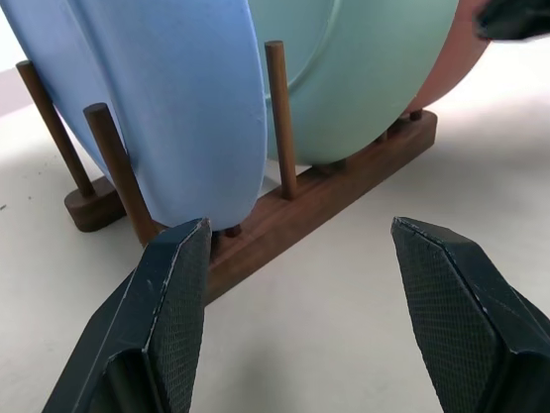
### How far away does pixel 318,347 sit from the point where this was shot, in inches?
roughly 5.9in

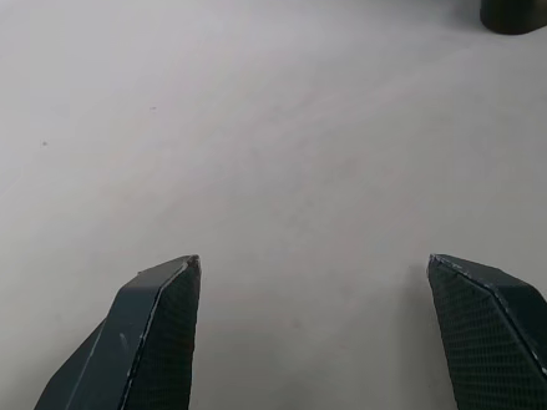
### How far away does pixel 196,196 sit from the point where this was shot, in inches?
roughly 5.6in

